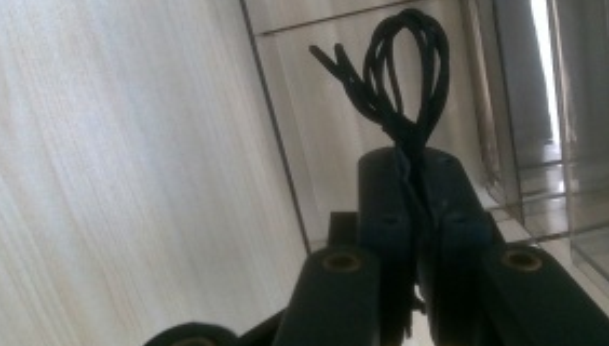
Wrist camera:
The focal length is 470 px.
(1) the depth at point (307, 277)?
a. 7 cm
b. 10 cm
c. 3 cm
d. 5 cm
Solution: a.
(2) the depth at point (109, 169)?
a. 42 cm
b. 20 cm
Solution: b.
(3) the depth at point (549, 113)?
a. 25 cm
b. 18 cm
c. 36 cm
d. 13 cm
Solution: b.
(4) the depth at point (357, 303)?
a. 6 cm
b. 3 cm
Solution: a.
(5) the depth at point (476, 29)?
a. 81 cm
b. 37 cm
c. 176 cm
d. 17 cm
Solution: d.
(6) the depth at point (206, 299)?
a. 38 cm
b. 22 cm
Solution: b.
